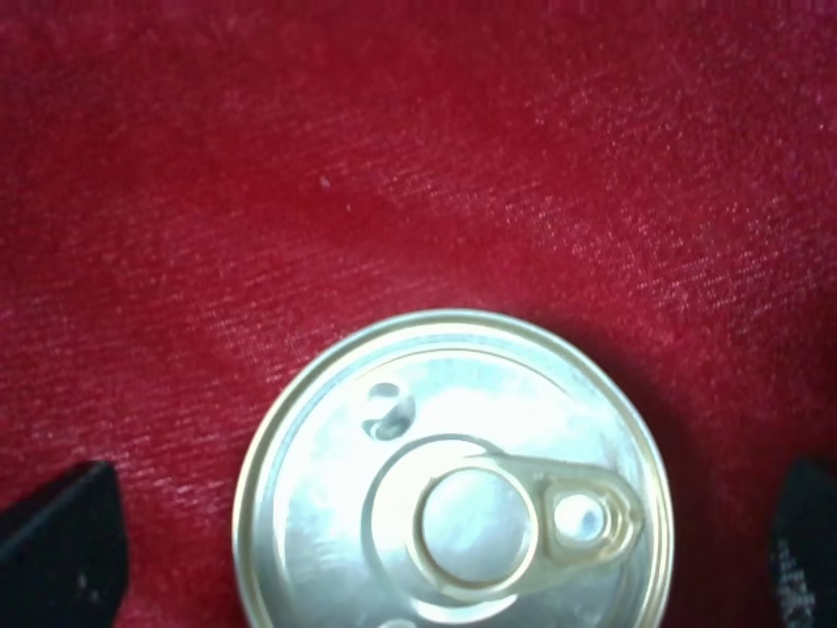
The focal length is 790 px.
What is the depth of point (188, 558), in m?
0.154
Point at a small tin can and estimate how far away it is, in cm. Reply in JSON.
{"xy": [451, 471], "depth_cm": 12.3}
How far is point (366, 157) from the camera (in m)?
0.163
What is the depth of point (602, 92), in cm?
16.3
